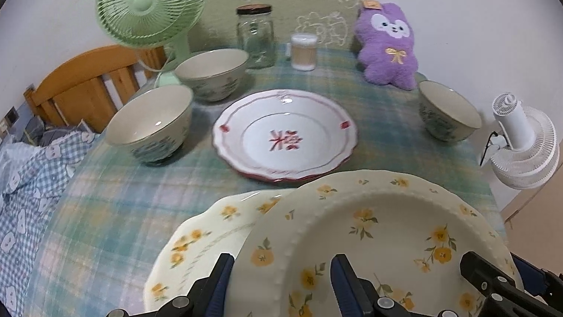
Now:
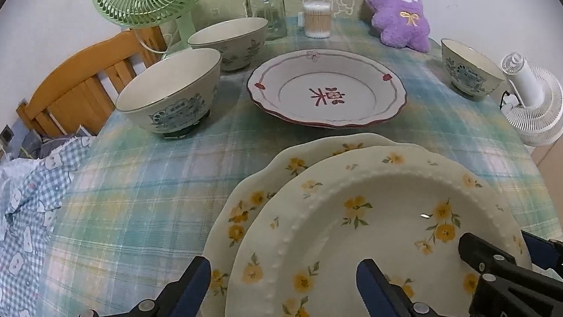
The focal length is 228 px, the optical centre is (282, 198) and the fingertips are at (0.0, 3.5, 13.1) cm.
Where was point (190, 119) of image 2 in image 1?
[162, 154]
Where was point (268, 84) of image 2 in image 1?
[233, 125]
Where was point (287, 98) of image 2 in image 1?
[249, 139]
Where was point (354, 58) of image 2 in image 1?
[320, 102]
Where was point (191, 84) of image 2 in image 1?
[162, 128]
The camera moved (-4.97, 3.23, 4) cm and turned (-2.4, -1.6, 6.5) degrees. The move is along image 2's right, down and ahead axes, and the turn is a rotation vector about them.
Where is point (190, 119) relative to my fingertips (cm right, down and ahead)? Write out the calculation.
In image 1: (162, 154)
Lens distortion: too large to triangulate
Depth by eye ≈ 20.4 cm
Right of the camera ≈ -9.2 cm
Down from the camera ≈ -7.8 cm
Offset = (right, down, depth) − fingertips = (-9.2, -7.8, 20.4) − (0.0, 3.5, 13.1) = (-9.2, -11.3, 7.3) cm
Would the fingertips close on that exact spot? no
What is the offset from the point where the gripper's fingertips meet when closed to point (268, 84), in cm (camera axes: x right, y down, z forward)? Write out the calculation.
In image 1: (233, 125)
Lens distortion: small
Without the rotation = (233, 125) rotated by (2.4, 1.6, -6.5) degrees = (230, 121)
Disparity in x = 230 − 268 = -38 px
Pixels from centre = 230 − 282 = -52 px
Depth = (focal length × move right − pixels from centre × move ahead) ÷ disparity = (228 × (-4.97) − (-52) × 4) ÷ (-38) = (-1133.16 − (-208)) ÷ (-38) = -925.16 ÷ (-38) = 24.3 cm
Right of the camera ≈ -1.6 cm
Down from the camera ≈ -13.3 cm
Offset = (right, down, depth) − fingertips = (-1.6, -13.3, 24.3) − (0.0, 3.5, 13.1) = (-1.6, -16.8, 11.2) cm
Would the fingertips close on that exact spot? no
